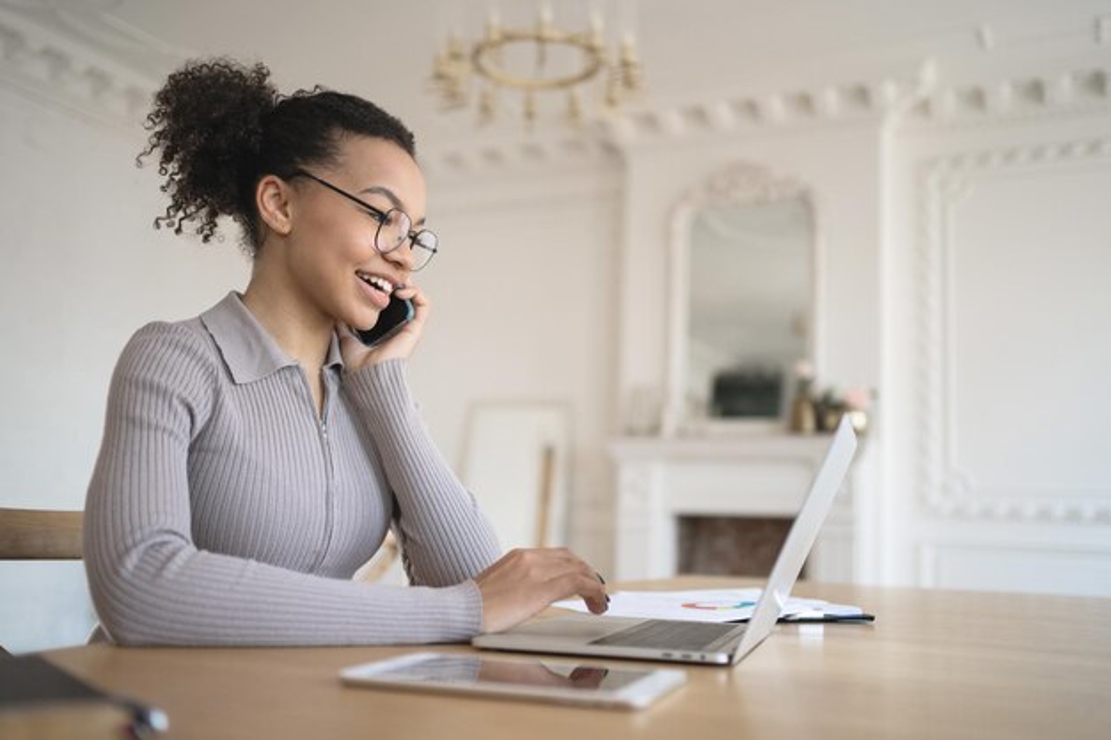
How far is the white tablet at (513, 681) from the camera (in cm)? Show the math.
Edge pixels: (351, 666), (671, 692)
True size ≈ 21.3 cm
Apparent size = √((671 − 351)² + (692 − 666)²) = 321 px
Focal length ≈ 1010 px
Distance = focal length × true size / apparent size = 1010 × 21.3 / 321 = 67.0 cm
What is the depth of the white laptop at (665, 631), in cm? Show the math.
Edge pixels: (481, 648), (854, 428)
True size ≈ 37.6 cm
Apparent size = √((854 − 481)² + (648 − 428)²) = 433 px
Distance = focal length × true size / apparent size = 1010 × 37.6 / 433 = 87.7 cm
